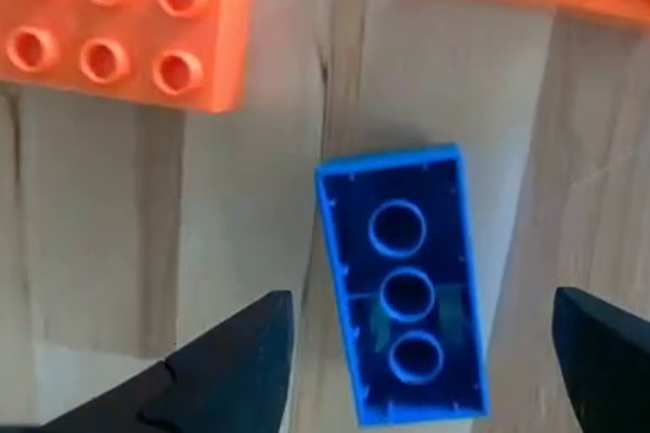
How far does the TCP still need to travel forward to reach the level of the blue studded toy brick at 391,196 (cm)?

The forward offset of the blue studded toy brick at 391,196 from the gripper's fingertips along the approach axis is 2.0 cm.

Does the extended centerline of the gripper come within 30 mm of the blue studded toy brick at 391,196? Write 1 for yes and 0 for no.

1

